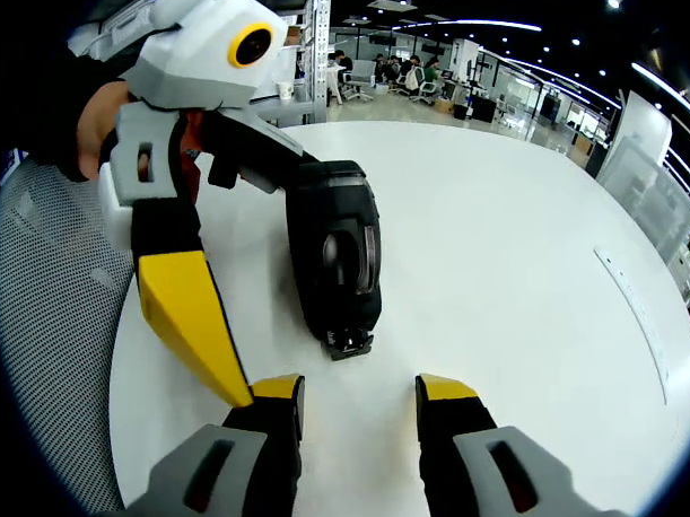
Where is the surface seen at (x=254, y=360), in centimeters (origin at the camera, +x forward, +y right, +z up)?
(13.4, -5.7, -6.4)

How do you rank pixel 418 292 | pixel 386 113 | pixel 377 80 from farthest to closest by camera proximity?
pixel 377 80, pixel 386 113, pixel 418 292

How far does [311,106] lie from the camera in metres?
0.810

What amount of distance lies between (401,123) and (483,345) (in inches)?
19.42

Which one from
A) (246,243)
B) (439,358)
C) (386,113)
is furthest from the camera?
(386,113)

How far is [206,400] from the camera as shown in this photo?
4.41 inches

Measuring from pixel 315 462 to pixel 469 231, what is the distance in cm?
23.2

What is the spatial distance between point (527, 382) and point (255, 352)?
18.9cm

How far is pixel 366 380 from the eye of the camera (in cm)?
12.7

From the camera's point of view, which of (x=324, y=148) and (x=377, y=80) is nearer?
(x=324, y=148)

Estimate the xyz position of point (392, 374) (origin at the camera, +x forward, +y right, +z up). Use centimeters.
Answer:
(12.9, 2.8, -6.9)

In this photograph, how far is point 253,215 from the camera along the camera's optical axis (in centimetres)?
23.2

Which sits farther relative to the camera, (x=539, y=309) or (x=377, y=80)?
(x=377, y=80)

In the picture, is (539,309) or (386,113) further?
(386,113)

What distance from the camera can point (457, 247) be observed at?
202mm

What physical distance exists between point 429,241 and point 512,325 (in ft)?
0.341

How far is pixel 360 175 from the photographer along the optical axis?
11.7 cm

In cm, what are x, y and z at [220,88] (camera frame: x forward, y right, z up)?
(9.6, -7.0, 9.6)

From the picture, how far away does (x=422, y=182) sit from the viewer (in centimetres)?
27.9

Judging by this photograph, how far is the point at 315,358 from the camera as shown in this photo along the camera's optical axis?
13.7cm

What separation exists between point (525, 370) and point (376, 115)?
3.497m

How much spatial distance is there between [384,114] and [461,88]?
177.3 centimetres

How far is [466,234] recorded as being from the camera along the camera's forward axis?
0.706 feet
